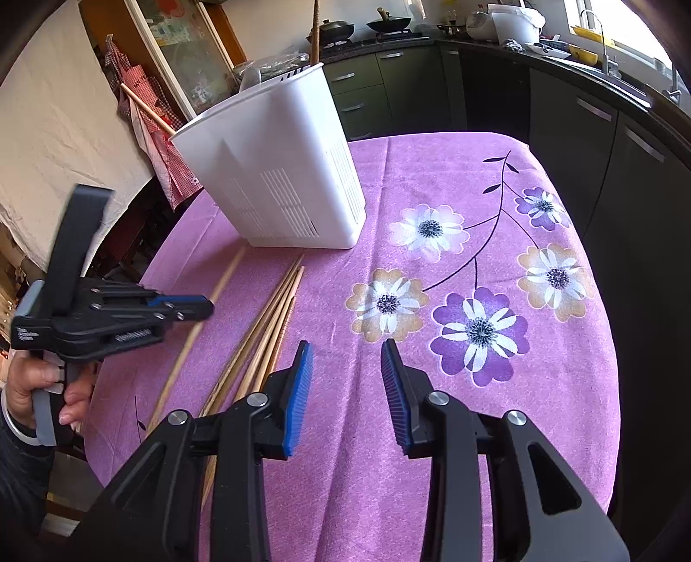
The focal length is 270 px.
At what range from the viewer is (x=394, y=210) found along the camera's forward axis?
26.0 cm

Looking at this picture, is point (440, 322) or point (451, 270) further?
point (451, 270)

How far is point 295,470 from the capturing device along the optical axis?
14.5 centimetres

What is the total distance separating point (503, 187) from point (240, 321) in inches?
11.97

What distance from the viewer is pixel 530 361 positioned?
0.459ft

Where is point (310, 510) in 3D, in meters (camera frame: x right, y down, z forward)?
(-0.021, 0.145, 0.125)

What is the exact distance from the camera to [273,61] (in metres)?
1.18

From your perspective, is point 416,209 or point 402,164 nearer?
point 416,209

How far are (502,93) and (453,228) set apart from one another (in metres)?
1.05

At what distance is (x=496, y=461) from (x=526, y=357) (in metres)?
0.12

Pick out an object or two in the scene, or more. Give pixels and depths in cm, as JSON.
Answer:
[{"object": "purple floral tablecloth", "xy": [475, 216], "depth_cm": 22.4}]

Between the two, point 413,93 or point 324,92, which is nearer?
point 324,92

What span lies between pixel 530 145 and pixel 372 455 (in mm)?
1101

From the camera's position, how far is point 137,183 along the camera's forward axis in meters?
0.89

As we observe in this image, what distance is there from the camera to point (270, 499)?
0.442 ft

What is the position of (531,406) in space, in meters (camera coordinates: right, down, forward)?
(0.118, 0.076, 0.123)

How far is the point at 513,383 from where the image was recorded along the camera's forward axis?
5.40 inches

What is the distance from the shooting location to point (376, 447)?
5.61 inches
